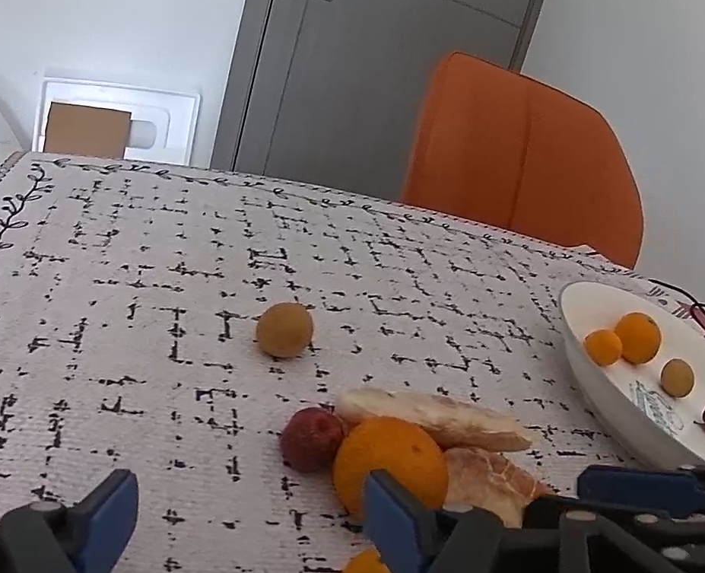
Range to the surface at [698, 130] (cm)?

106.2 cm

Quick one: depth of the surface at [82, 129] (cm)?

143.5 cm

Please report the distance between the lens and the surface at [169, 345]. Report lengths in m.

0.244 m

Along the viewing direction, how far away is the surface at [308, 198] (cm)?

46.3 cm

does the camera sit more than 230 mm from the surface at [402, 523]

no

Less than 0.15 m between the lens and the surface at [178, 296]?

no

